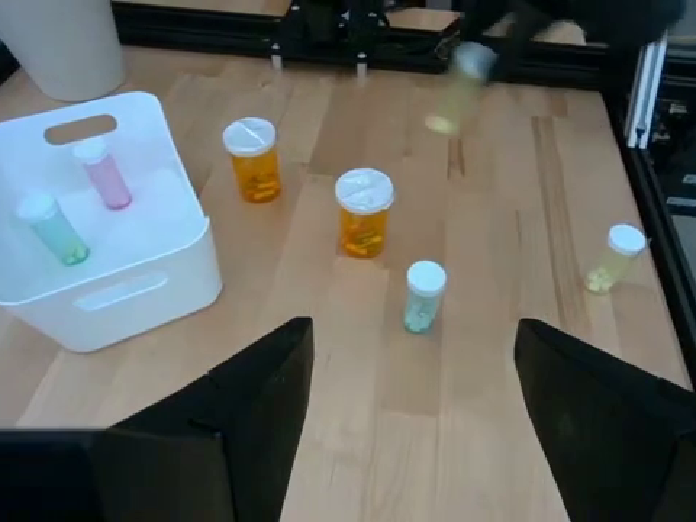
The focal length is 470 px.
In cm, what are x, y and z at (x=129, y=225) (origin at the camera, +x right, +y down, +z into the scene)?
(-19.5, -3.2, 42.9)

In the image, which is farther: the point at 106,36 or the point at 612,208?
the point at 106,36

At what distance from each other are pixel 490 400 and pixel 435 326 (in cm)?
6.9

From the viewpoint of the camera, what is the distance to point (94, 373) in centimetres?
34.5

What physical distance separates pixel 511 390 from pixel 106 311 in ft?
0.947

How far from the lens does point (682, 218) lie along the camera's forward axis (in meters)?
0.681

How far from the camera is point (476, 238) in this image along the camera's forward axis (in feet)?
1.395

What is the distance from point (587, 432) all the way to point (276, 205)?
15.74 inches

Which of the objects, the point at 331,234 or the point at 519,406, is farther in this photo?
the point at 331,234

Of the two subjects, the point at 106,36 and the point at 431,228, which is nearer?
the point at 431,228

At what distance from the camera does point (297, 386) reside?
0.095 metres

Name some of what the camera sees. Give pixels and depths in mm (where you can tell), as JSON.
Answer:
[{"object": "tabletop", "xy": [512, 218], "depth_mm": 441}, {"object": "white bin", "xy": [93, 276]}]

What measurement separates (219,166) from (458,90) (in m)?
0.251

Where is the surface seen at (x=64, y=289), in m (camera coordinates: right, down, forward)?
(-0.171, 0.017, 0.291)

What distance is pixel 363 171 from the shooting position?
378 mm

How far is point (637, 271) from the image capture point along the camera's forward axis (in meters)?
0.403

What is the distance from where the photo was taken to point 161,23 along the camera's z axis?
63.1 cm

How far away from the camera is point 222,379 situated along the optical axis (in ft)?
0.251
